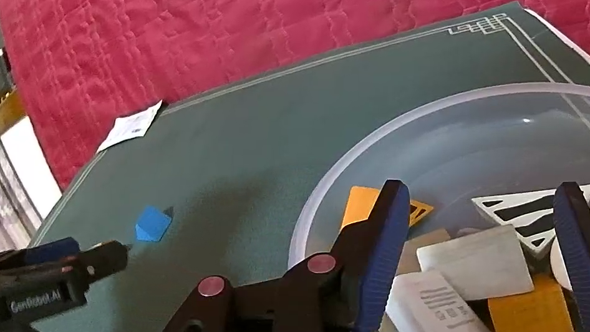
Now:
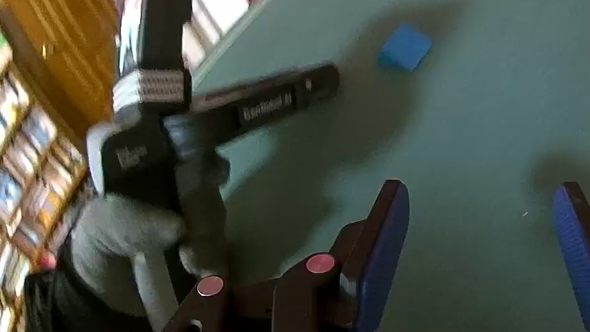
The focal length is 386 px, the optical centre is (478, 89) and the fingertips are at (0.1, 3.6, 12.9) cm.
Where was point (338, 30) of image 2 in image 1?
[120, 216]
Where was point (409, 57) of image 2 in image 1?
[154, 232]
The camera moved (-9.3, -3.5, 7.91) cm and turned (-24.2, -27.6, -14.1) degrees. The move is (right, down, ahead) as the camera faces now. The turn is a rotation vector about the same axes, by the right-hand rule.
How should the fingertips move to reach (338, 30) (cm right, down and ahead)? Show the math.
Same point in image 1: (120, 216)
Lens distortion: too large to triangulate
Depth ~ 34.4 cm
Right of the camera ~ -13.2 cm
Down from the camera ~ -5.6 cm
Offset = (right, down, depth) - fingertips = (-13.2, -5.6, 34.4) - (0.1, 3.6, 12.9) = (-13.3, -9.2, 21.5) cm
Between the fingers? no
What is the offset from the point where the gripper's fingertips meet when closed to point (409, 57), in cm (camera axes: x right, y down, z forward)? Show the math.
Same point in image 1: (154, 232)
Lens distortion: too large to triangulate
Depth ~ 26.8 cm
Right of the camera = (x - centre x) * depth / focal length = (409 - 478) * 26.8 / 386 = -4.8 cm
Down from the camera = (y - centre y) * depth / focal length = (57 - 89) * 26.8 / 386 = -2.2 cm
Offset = (right, down, depth) - fingertips = (-4.8, -2.2, 26.8) - (0.1, 3.6, 12.9) = (-4.9, -5.8, 13.9) cm
Between the fingers? no
